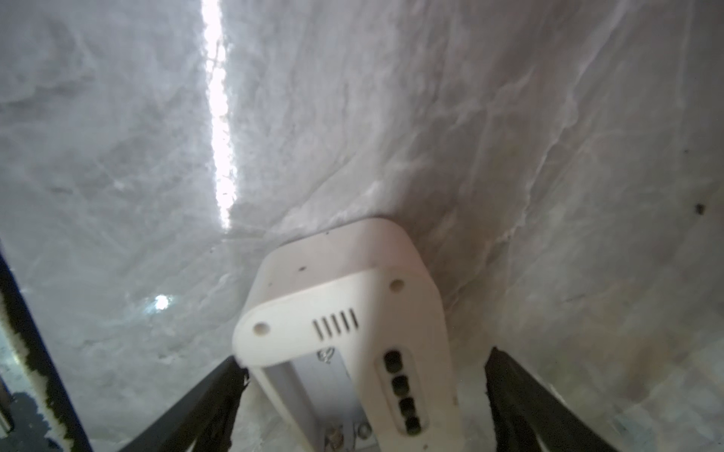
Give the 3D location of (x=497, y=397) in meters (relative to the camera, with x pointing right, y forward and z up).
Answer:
(0.044, 0.081, -0.051)

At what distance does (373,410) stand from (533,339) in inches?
3.43

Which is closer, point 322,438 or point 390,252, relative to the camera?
point 390,252

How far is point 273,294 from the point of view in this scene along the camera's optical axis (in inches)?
2.49

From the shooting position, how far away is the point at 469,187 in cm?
8.6

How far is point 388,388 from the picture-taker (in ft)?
0.249

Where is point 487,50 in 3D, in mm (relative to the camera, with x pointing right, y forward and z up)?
(36, 71, 46)

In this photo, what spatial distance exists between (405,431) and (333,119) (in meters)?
0.096

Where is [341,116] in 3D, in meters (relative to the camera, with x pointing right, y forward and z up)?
(-0.005, 0.073, 0.029)

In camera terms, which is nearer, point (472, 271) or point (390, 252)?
point (390, 252)

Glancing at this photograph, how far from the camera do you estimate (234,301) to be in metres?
0.094

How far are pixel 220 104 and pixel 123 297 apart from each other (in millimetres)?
73

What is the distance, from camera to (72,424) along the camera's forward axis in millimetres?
110

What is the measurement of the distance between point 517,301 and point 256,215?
4.33 inches

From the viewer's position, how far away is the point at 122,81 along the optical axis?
65 mm

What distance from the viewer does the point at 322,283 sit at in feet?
0.200

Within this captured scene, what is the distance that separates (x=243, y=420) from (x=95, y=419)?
0.061 meters

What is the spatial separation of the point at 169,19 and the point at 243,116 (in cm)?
2.4

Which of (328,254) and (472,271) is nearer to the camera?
(328,254)

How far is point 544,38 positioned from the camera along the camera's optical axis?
7.1cm

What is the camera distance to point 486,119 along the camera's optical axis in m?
0.078
